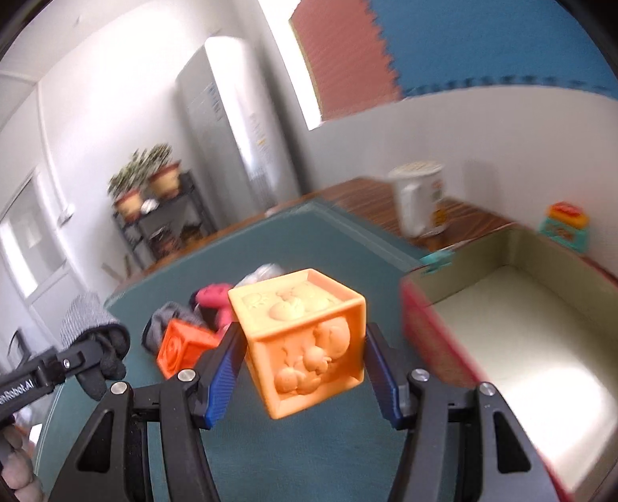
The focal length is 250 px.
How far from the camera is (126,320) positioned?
42.1 centimetres

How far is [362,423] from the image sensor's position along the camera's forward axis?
145mm

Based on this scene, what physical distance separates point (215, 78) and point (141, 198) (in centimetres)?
93.7

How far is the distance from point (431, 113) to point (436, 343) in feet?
1.510

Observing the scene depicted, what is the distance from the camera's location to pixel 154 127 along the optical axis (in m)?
1.390

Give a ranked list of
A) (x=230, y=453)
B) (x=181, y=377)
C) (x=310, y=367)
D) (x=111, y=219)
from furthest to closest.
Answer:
(x=111, y=219)
(x=230, y=453)
(x=310, y=367)
(x=181, y=377)

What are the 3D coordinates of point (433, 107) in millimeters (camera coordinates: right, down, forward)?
(249, -290, 383)

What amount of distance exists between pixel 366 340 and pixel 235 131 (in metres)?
1.305

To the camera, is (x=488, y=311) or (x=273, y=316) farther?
(x=488, y=311)

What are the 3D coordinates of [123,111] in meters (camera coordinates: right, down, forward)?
(-1.406, -1.112, 1.240)

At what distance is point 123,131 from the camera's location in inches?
51.40

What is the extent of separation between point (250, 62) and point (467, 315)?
1573mm

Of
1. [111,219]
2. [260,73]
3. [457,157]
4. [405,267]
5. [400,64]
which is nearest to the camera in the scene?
[405,267]

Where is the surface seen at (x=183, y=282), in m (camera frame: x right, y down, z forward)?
(-0.278, 0.067, 0.489)

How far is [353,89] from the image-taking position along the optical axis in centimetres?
64.9

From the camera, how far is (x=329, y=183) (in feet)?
3.880

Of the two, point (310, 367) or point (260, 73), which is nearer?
point (310, 367)

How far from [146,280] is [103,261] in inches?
64.20

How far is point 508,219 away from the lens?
313mm

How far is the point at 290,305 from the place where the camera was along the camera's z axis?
105 millimetres

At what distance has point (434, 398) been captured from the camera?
2.27 inches

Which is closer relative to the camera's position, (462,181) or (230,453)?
(230,453)

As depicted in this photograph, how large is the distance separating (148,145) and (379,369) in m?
2.004
